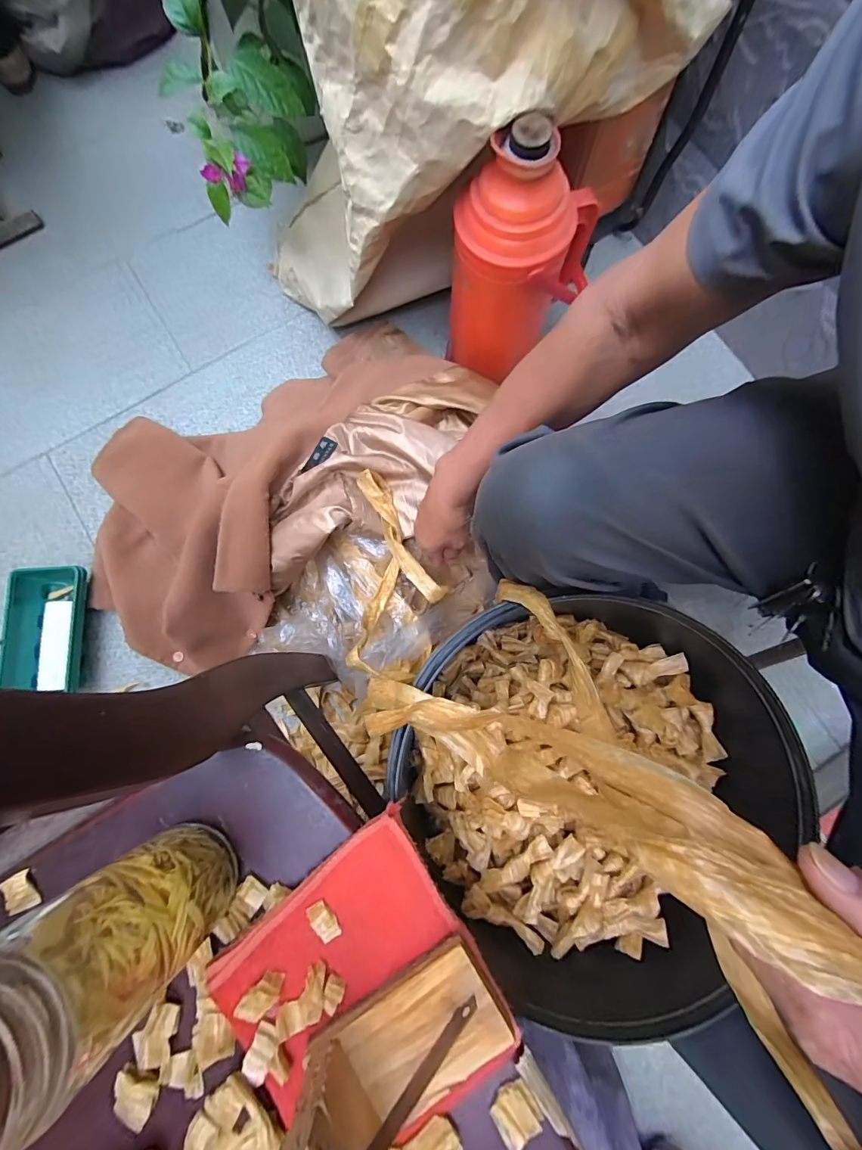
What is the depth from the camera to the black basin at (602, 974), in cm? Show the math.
Edge pixels: (602, 594), (602, 1040)
Real size parallel to the image plane ≈ 40.2 cm
Size in pixels = 1040 - 594 = 446 px
Focal length ≈ 430 px
Depth = focal length × real size / size in pixels = 430 × 40.2 / 446 = 38.8 cm
